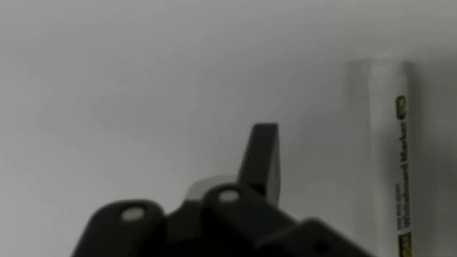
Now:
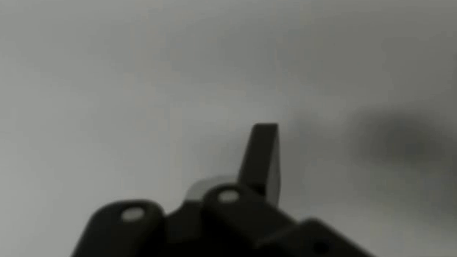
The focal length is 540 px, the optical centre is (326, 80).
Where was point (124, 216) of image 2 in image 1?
on the gripper
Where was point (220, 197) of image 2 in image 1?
on the gripper
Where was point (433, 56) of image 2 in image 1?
[315, 60]
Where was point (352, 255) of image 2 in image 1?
on the gripper
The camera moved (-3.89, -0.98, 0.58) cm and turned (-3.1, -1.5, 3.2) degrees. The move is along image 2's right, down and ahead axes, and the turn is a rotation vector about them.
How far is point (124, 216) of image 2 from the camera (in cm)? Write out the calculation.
In image 1: it moves with the camera, so can't triangulate
Depth by eye ≈ 10.6 cm
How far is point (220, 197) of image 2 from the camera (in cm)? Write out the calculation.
In image 1: it moves with the camera, so can't triangulate
Depth by eye ≈ 11.4 cm
